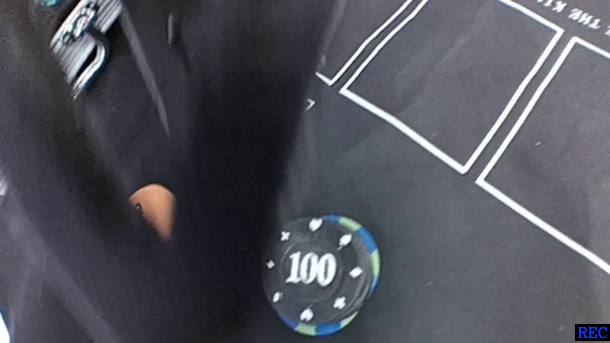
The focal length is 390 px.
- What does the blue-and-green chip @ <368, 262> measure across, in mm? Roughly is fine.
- 40 millimetres.
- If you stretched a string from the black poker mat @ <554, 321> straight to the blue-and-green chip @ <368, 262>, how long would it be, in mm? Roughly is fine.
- 77 millimetres.
